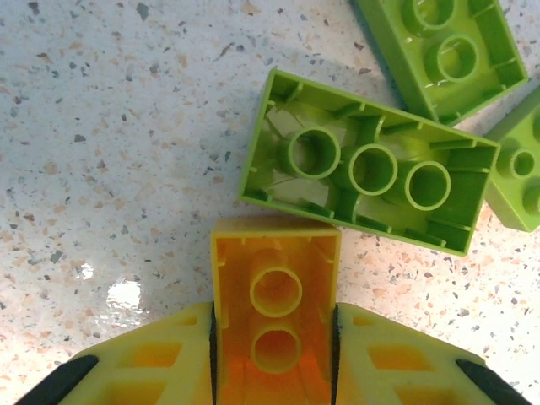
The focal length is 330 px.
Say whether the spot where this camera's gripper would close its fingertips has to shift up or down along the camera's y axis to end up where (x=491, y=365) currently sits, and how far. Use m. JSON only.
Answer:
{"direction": "down", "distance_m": 0.026}

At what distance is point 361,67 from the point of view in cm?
10.1

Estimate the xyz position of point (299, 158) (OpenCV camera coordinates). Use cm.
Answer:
(0.9, -1.3, 9.9)

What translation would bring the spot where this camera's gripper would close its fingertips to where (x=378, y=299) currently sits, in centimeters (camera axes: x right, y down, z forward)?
(3.5, -0.1, 1.7)

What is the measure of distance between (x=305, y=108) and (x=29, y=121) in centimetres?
7.7

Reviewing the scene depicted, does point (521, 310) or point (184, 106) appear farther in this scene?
point (521, 310)

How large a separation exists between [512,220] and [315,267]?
0.236 feet

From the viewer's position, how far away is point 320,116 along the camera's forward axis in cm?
9.7

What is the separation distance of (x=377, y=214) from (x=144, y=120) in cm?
7.6

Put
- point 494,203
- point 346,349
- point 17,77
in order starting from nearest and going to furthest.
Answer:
point 346,349 → point 17,77 → point 494,203

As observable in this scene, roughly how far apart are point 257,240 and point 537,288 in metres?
0.108

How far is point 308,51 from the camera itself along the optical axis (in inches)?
3.86

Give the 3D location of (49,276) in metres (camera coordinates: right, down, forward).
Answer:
(-0.065, 0.022, 0.095)

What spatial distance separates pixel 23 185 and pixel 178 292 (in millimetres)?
53

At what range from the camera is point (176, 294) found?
101 millimetres

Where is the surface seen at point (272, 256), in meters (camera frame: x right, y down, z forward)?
(0.001, 0.014, 0.085)

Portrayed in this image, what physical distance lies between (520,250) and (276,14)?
115 millimetres

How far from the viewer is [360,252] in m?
0.108

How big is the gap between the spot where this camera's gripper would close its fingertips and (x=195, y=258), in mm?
30

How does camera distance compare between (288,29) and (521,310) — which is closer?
(288,29)

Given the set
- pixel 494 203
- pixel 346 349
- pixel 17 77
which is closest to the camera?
pixel 346 349

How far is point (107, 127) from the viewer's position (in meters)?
0.093

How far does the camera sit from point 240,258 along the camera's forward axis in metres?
0.089

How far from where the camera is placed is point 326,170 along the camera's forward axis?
86mm

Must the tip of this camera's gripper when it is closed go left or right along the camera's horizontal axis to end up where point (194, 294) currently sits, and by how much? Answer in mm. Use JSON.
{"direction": "left", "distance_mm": 25}

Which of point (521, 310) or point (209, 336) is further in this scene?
point (521, 310)

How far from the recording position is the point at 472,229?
8.7 cm
